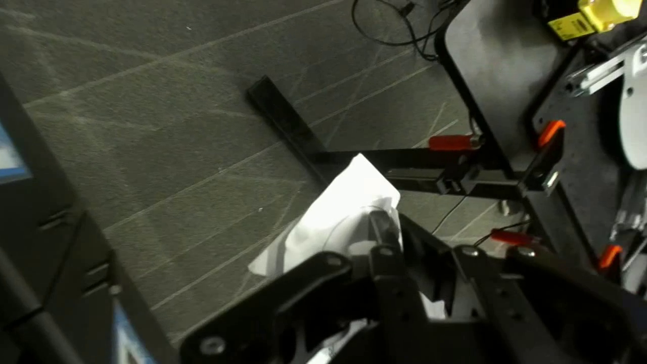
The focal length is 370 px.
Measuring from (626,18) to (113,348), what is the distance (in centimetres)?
63.2

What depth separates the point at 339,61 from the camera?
45.81 inches

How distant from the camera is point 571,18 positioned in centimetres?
40.9

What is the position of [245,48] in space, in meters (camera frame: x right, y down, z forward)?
(-0.217, -0.372, 1.012)

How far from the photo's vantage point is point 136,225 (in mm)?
895

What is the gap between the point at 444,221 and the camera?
4.781 ft

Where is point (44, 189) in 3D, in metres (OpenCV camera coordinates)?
(-0.370, 0.007, 0.490)

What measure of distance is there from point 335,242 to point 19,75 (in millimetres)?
920

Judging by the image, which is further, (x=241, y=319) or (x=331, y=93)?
(x=331, y=93)

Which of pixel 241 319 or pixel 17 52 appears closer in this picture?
pixel 241 319

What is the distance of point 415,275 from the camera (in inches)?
5.77

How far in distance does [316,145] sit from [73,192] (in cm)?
60.3

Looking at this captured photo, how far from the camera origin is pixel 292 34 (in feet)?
3.545

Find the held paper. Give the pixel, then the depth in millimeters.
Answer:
(343, 208), 174 millimeters

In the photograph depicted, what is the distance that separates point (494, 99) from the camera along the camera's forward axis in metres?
0.397

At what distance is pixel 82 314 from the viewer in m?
0.339

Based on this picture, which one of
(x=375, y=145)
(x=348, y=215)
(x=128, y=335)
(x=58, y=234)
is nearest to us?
(x=348, y=215)

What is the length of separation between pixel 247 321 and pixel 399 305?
0.038m
